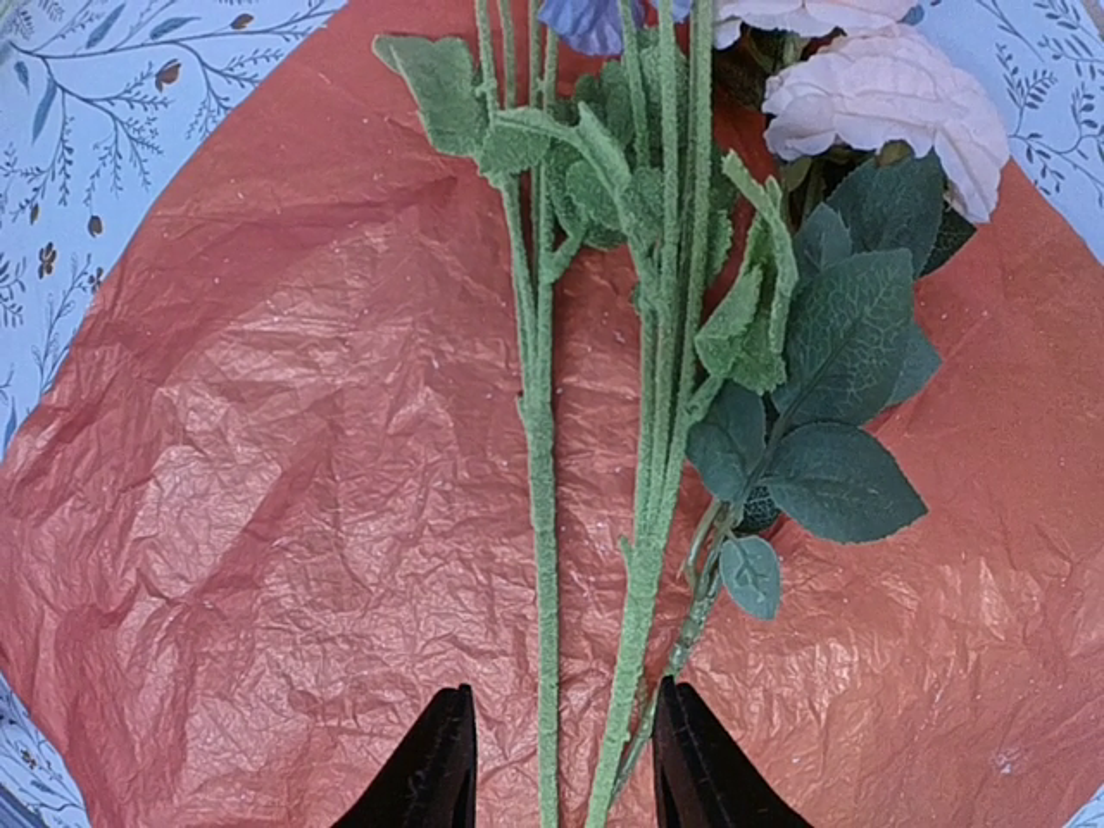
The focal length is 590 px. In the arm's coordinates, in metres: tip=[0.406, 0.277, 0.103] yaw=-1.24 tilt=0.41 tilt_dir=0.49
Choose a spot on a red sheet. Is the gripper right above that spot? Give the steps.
Red sheet: at (266, 516)
Where the gripper would land: (581, 565)
Error right in the image ≈ -0.112 m
Error up in the image ≈ 0.014 m
Image right, in the arm's axes = (cos(yaw), sin(yaw)) = (cos(-1.24), sin(-1.24)) = (0.325, -0.946)
Image up, in the arm's axes = (-sin(yaw), cos(yaw)) = (0.946, 0.325)
Move = error right * image right + error up * image up = -0.112 * (0.325, -0.946) + 0.014 * (0.946, 0.325) = (-0.023, 0.111) m
New position = tip + move = (0.406, 0.277) + (-0.023, 0.111) = (0.383, 0.388) m
Length of the move = sqrt((-0.023)^2 + 0.111^2) = 0.113 m
Lined up (within 0.02 m)? 0.113 >= 0.02, so no
